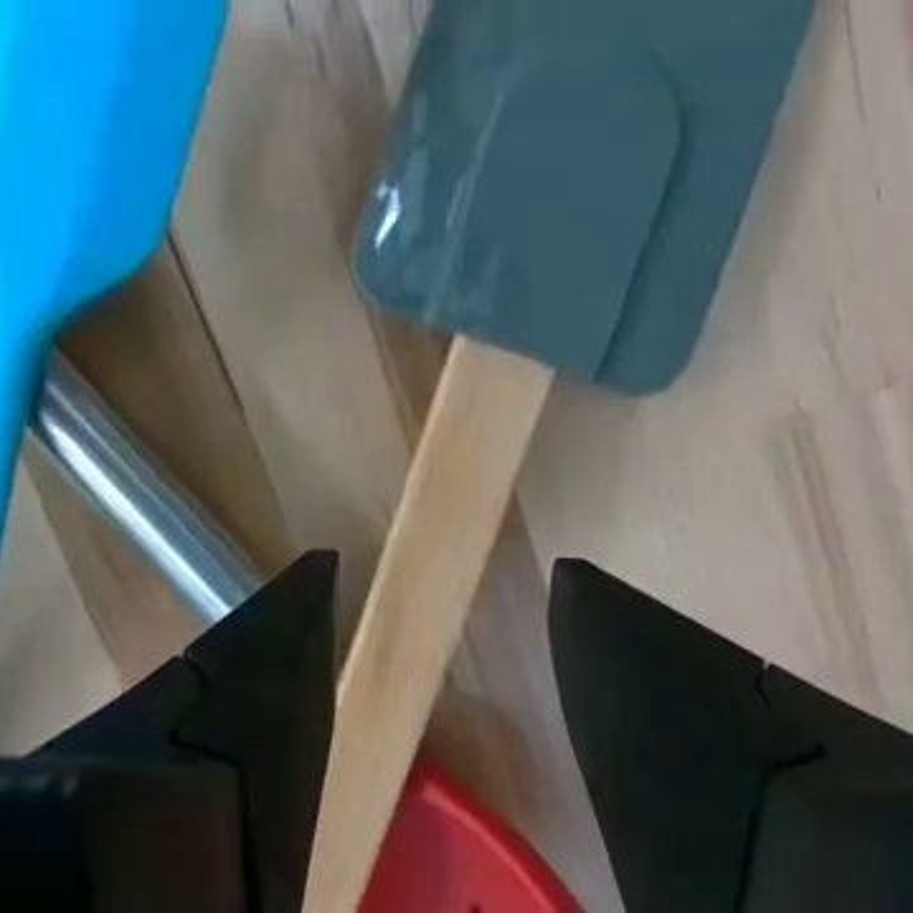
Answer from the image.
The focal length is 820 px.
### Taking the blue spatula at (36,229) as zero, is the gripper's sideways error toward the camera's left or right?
Right

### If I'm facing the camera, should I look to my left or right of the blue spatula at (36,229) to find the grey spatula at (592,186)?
Left

